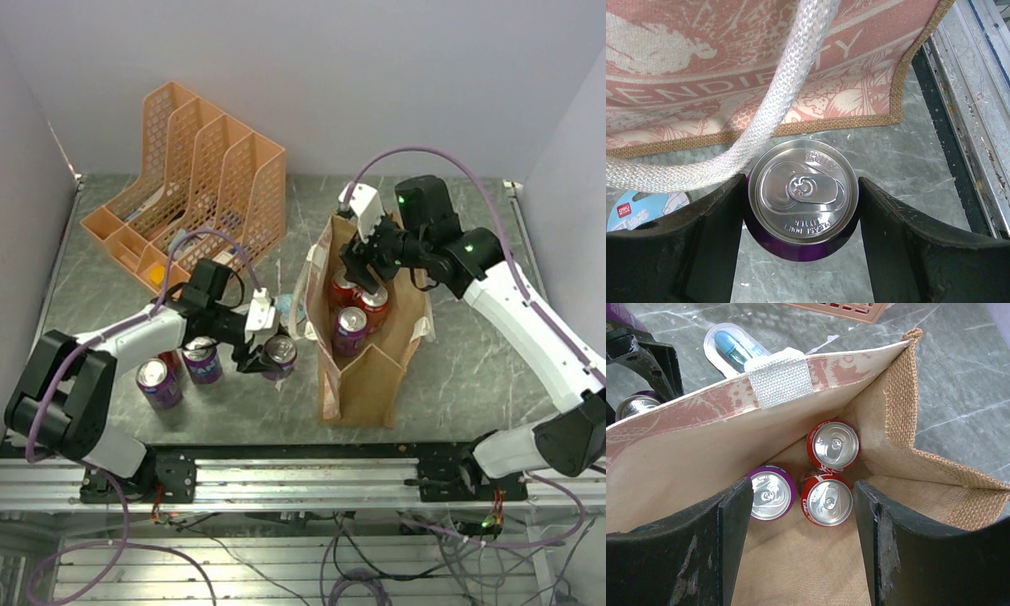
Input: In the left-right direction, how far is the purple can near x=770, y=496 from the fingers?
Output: Left 1.7 in.
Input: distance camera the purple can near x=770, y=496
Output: About 10.8 in.
